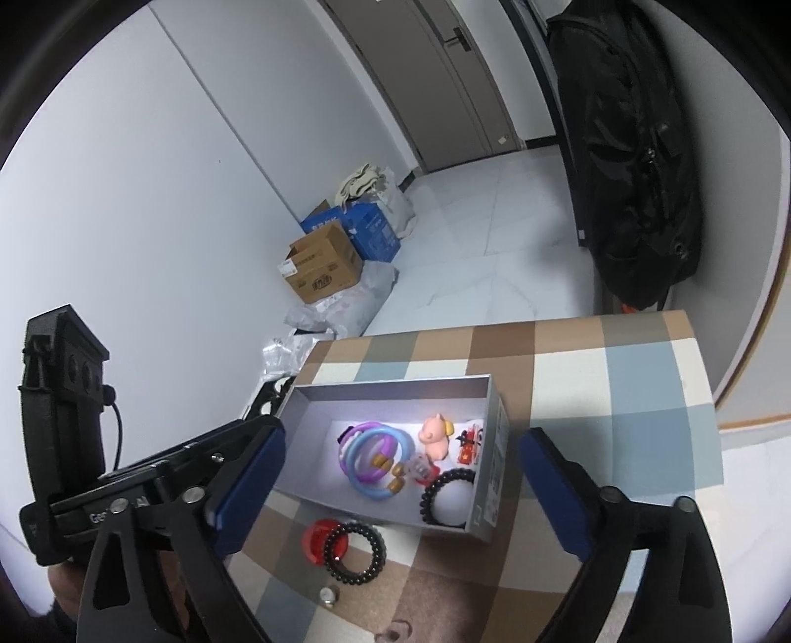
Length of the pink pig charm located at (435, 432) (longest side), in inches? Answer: Around 1.4 in, longest side.
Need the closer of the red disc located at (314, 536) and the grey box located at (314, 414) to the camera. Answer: The red disc.
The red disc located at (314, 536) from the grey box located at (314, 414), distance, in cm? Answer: 12.1 cm
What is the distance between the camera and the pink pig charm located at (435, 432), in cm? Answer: I'd say 22.5 cm.
